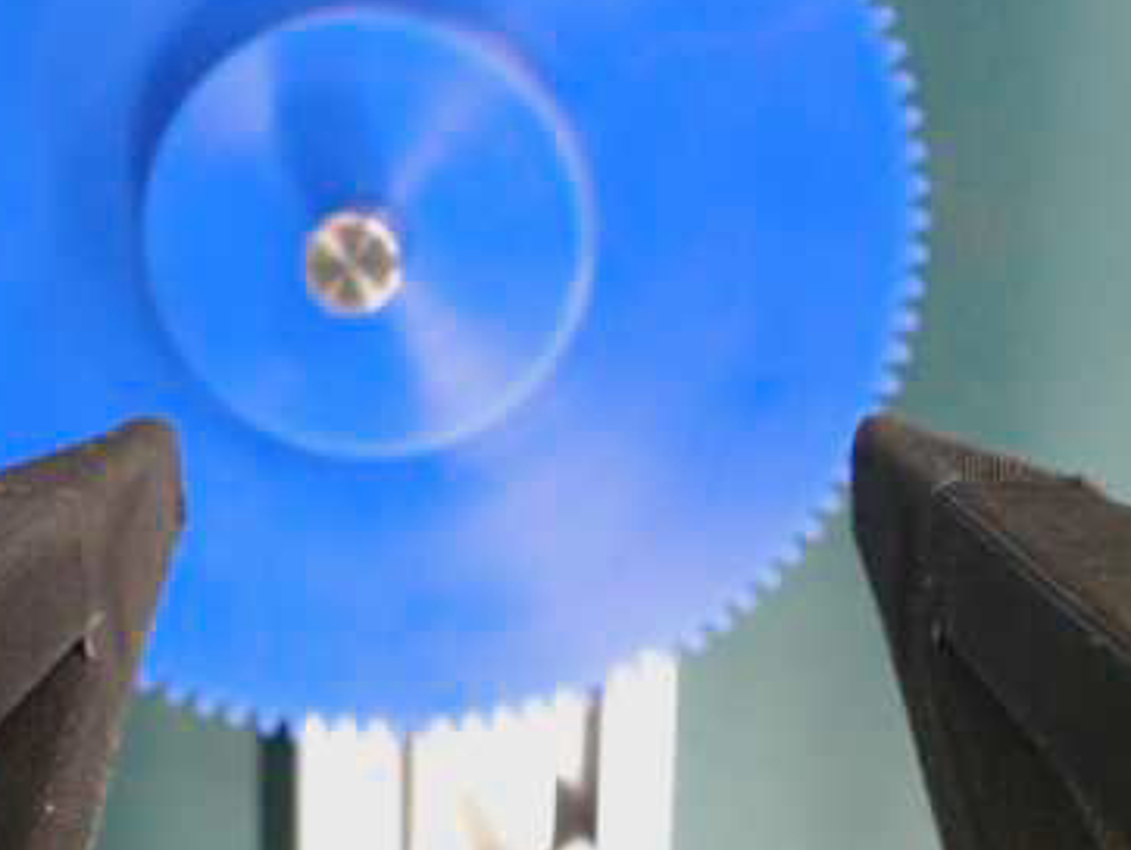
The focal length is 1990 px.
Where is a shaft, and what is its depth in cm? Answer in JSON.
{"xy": [348, 260], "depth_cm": 25.6}
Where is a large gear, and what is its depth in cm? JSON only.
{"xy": [373, 195], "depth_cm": 27.0}
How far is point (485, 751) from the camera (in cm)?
32.6
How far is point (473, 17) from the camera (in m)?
0.273
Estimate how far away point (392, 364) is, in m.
0.275
